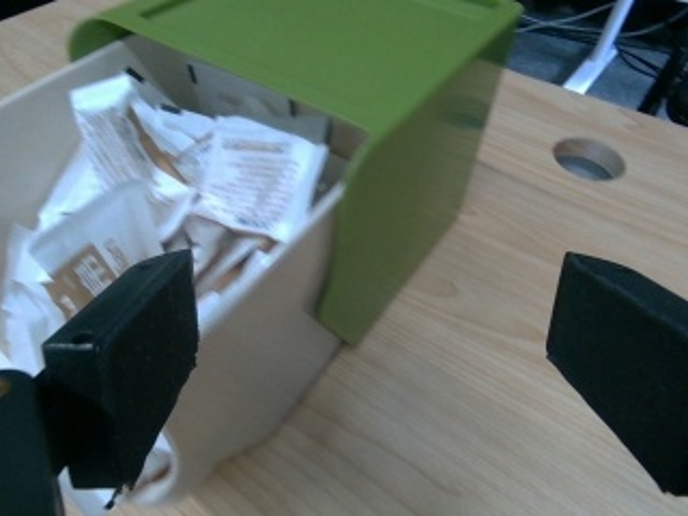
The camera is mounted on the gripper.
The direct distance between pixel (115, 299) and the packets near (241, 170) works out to 121 mm.
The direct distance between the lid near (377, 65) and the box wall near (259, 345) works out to 111 mm.
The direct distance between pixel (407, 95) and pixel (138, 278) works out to 110 mm.
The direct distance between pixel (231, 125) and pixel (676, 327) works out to 171 mm.
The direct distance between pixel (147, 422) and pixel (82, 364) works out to 18 mm.
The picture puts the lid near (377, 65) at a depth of 176 mm.
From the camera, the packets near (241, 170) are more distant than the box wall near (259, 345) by 38 mm.
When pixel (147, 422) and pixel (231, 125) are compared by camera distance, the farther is pixel (231, 125).
